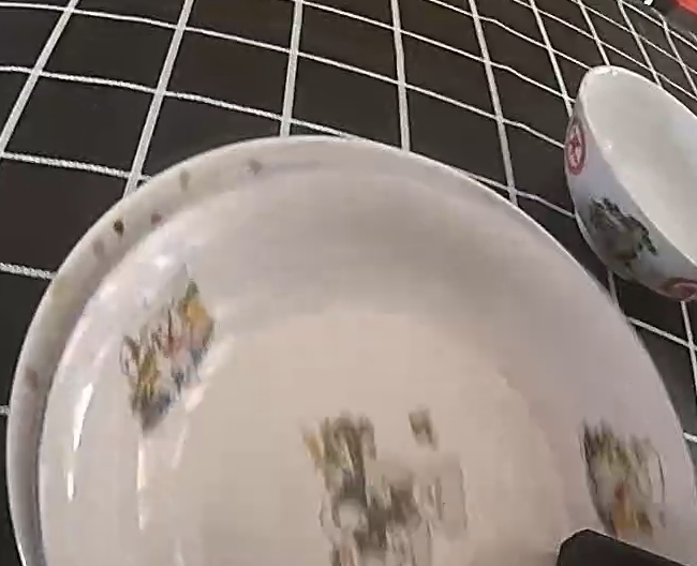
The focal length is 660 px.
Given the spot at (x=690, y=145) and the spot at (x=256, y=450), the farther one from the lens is the spot at (x=690, y=145).
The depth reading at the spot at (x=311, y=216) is 7.1 inches.
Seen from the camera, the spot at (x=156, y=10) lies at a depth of 11.0 inches.
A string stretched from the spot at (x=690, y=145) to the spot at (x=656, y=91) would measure 1.2 inches.
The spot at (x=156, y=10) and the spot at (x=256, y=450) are 8.6 inches apart.
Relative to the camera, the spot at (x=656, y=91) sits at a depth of 11.5 inches.
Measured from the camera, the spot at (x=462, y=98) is 12.4 inches away.
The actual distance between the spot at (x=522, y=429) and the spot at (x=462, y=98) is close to 7.1 inches.
